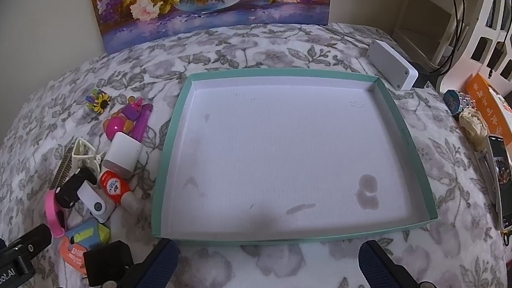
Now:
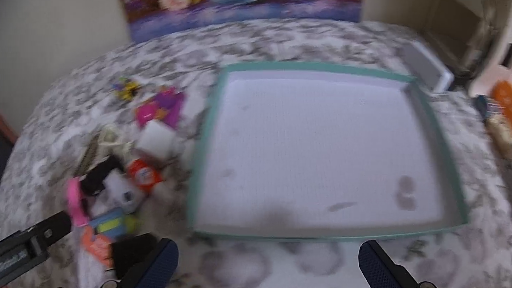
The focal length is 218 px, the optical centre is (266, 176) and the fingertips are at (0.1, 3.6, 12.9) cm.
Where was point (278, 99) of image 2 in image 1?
[239, 106]
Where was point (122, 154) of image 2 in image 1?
[94, 166]
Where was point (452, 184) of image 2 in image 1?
[418, 180]
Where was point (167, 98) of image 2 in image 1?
[134, 110]
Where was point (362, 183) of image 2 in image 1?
[323, 184]
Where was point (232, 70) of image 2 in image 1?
[196, 79]
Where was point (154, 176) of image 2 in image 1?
[121, 187]
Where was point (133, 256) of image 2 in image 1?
[108, 263]
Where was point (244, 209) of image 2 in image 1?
[206, 216]
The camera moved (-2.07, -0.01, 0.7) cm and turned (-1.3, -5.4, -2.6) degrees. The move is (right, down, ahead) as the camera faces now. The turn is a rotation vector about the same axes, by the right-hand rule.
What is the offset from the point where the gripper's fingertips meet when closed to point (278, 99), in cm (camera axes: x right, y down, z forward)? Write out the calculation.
Match in image 1: (239, 106)
Lens distortion: too large to triangulate
Depth by eye ~ 27.2 cm
Right of the camera ~ 1.5 cm
Down from the camera ~ -10.0 cm
From the fingertips = (right, down, depth) - fingertips = (1.5, -10.0, 27.2) - (0.1, 3.6, 12.9) = (1.4, -13.6, 14.3) cm
If I closed now, would that point be between the fingertips? no
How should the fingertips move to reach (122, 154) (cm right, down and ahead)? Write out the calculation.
Match in image 1: (94, 166)
Lens distortion: too large to triangulate
Depth by eye ~ 24.6 cm
Right of the camera ~ -19.4 cm
Down from the camera ~ -3.0 cm
From the fingertips = (right, down, depth) - fingertips = (-19.4, -3.0, 24.6) - (0.1, 3.6, 12.9) = (-19.5, -6.6, 11.7) cm
If I closed now, would that point be between the fingertips? no
